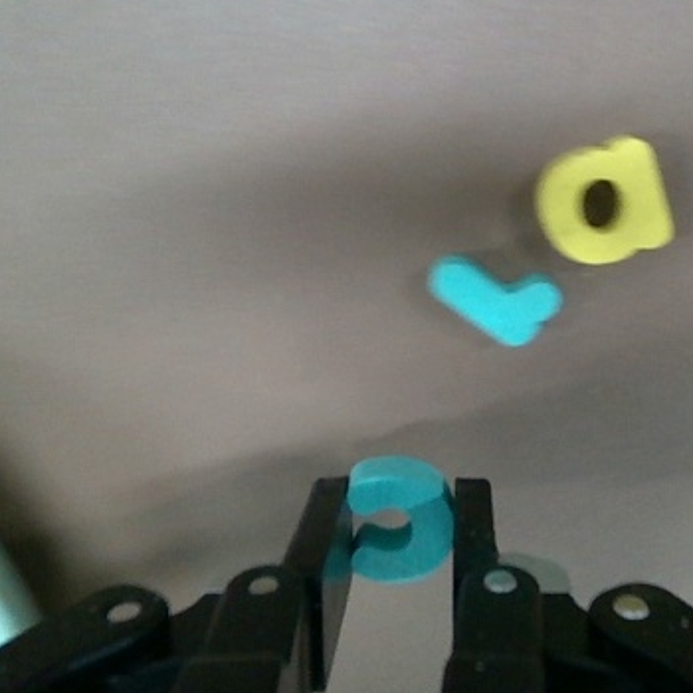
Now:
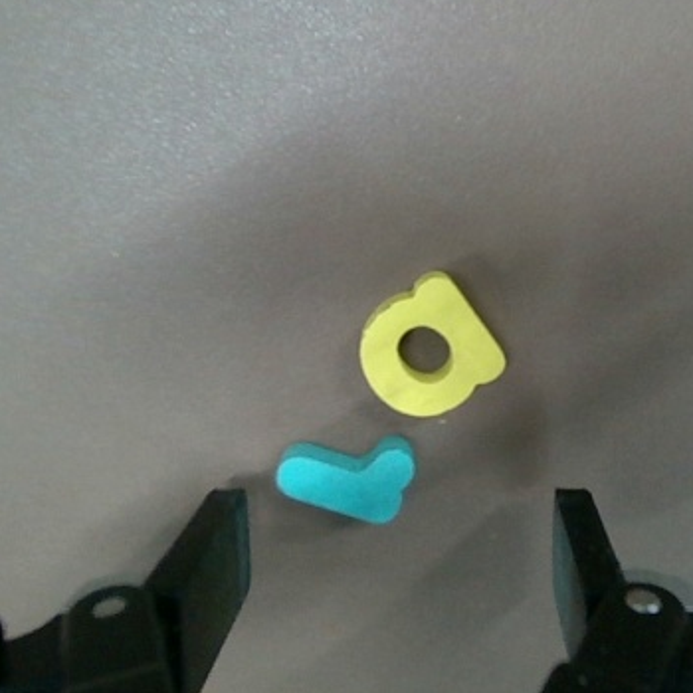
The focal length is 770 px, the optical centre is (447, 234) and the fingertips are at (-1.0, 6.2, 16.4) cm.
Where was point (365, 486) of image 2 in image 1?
[508, 308]
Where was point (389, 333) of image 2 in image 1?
[572, 178]
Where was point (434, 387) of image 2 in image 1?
[599, 238]
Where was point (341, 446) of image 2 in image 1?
[496, 268]
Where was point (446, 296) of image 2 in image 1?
[637, 159]
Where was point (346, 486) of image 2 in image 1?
[490, 303]
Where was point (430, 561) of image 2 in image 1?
[547, 391]
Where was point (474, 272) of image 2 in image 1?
[667, 147]
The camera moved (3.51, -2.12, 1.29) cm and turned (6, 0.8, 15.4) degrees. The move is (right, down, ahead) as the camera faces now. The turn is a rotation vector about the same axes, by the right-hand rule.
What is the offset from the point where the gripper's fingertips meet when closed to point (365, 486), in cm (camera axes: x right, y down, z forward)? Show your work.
In image 1: (508, 308)
Lens distortion: small
Corrected for the turn = (508, 308) rotated by (-6, -0.8, -15.4) degrees = (527, 372)
Disparity in x = 527 - 365 = 162 px
Pixels from centre = 527 - 447 = 80 px
Depth = (focal length · move right - pixels from centre · move ahead) / disparity = (770 · 3.51 - 80 · 1.29) / 162 = (2702.7 - 103.2) / 162 = 2599.5 / 162 = 16.0 cm
Right of the camera = (x - centre x) · depth / focal length = (365 - 447) · 16.0 / 770 = -1.7 cm
Down from the camera = (y - centre y) · depth / focal length = (486 - 234) · 16.0 / 770 = 5.2 cm
From the fingertips = (right, down, depth) - fingertips = (-1.7, 5.2, 16.0) - (-1.0, 6.2, 16.4) = (-0.7, -1.0, -0.4) cm
Between the fingers? maybe
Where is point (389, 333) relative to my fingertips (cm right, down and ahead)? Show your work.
In image 1: (572, 178)
Lens distortion: small
Corrected for the turn = (572, 178) rotated by (-6, -0.8, -15.4) degrees = (552, 228)
Disparity in x = 552 - 389 = 163 px
Pixels from centre = 552 - 447 = 105 px
Depth = (focal length · move right - pixels from centre · move ahead) / disparity = (770 · 3.51 - 105 · 1.29) / 163 = (2702.7 - 135.45) / 163 = 2567.25 / 163 = 15.8 cm
Right of the camera = (x - centre x) · depth / focal length = (389 - 447) · 15.8 / 770 = -1.2 cm
Down from the camera = (y - centre y) · depth / focal length = (333 - 234) · 15.8 / 770 = 2.0 cm
From the fingertips = (right, down, depth) - fingertips = (-1.2, 2.0, 15.8) - (-1.0, 6.2, 16.4) = (-0.2, -4.2, -0.6) cm
Between the fingers? no
